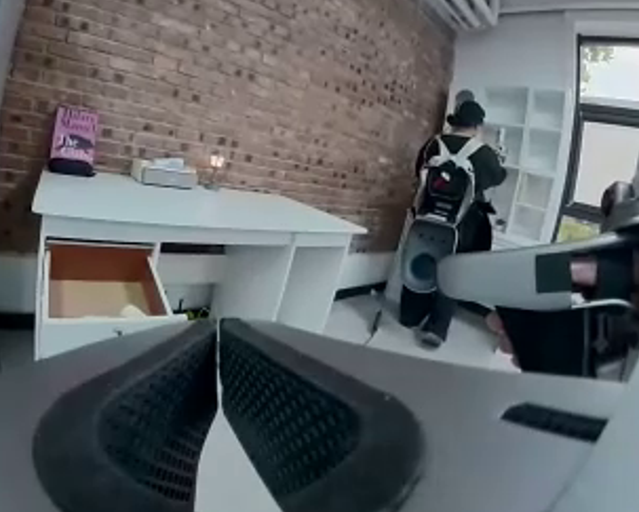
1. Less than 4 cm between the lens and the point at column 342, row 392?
nope
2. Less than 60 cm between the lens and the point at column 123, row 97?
nope
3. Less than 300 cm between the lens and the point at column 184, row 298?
yep
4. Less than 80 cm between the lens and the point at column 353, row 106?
nope
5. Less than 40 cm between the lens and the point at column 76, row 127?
nope
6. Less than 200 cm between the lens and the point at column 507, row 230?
nope
